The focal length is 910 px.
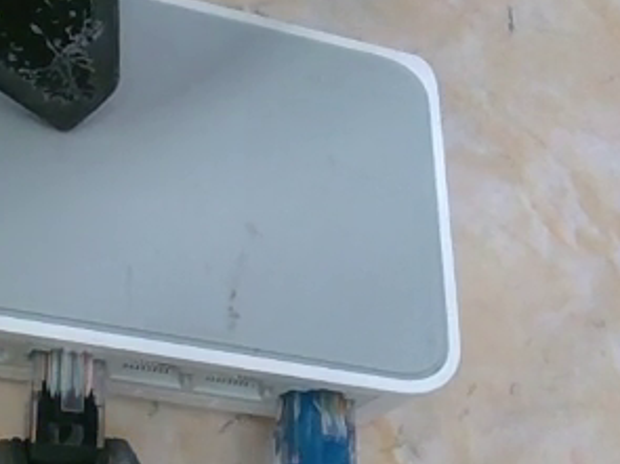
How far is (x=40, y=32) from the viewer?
0.12 metres

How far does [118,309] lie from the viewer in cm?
13.4

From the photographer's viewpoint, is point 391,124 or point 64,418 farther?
point 391,124

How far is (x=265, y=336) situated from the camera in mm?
143

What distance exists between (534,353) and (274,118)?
0.269ft

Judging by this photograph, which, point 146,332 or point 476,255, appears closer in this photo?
point 146,332

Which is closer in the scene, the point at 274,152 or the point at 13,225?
the point at 13,225

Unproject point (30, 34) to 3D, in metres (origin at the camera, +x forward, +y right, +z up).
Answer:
(0.123, -0.038, 0.027)

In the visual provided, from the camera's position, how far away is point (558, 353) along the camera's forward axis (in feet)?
0.68

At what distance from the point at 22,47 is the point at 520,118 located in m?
0.14

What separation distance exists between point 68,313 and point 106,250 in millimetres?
12

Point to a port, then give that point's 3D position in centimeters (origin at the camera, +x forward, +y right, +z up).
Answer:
(148, 372), at (14.5, -2.6, -2.3)

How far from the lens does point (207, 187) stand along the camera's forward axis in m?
0.15

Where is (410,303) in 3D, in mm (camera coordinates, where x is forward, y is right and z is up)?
(157, 16, -12)

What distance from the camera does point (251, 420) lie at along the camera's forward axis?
16.7cm

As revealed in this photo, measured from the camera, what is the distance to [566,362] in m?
0.21

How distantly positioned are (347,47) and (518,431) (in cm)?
8.4

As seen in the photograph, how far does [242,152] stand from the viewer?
15.5 cm
